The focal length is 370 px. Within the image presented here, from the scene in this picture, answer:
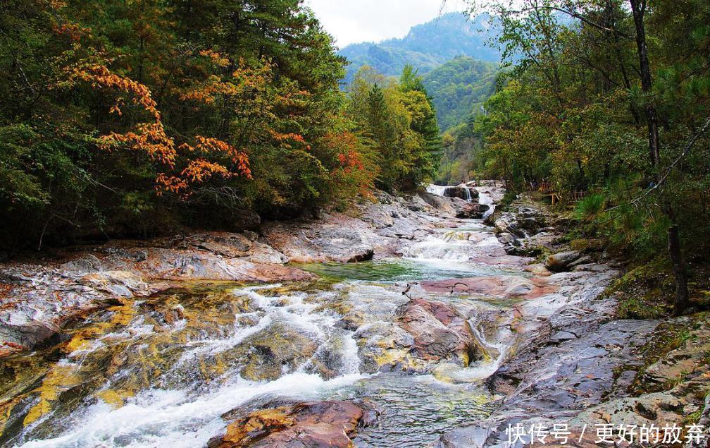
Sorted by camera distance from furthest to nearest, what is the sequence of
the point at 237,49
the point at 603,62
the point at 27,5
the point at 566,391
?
1. the point at 237,49
2. the point at 603,62
3. the point at 27,5
4. the point at 566,391

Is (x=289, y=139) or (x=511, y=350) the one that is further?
(x=289, y=139)

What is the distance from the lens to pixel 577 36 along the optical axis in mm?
12695

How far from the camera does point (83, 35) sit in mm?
8859

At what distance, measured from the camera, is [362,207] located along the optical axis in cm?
2305

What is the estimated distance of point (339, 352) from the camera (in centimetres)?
608

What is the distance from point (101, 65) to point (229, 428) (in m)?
7.22

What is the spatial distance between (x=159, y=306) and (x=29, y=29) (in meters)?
5.93

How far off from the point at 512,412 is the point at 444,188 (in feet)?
142

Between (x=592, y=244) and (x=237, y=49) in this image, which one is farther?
(x=237, y=49)

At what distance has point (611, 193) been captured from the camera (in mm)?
4602

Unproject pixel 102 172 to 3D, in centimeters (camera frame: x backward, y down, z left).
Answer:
(-941, -130, 638)

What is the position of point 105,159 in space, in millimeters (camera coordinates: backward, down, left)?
(-9750, -1697, 6537)

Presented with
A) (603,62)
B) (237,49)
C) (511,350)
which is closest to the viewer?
(511,350)

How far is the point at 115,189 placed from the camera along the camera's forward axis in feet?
32.1

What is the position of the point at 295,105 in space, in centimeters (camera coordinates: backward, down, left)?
(-1491, -474, 238)

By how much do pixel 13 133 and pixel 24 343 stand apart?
358 cm

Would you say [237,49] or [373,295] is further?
[237,49]

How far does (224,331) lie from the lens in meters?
6.64

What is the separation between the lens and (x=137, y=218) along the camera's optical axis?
11172 millimetres

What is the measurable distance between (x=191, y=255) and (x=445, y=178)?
70518 mm

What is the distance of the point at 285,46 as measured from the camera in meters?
15.9

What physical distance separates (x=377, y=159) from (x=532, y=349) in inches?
854
